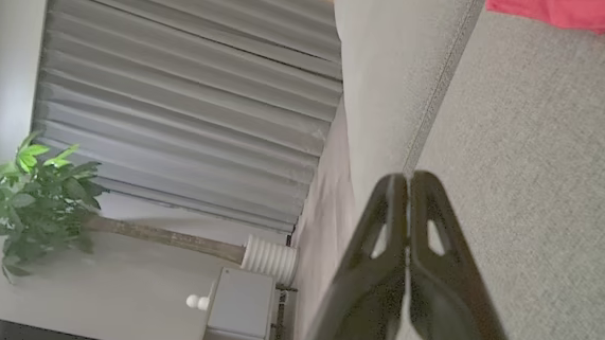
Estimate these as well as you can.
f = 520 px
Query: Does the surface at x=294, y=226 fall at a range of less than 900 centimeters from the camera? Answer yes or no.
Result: yes
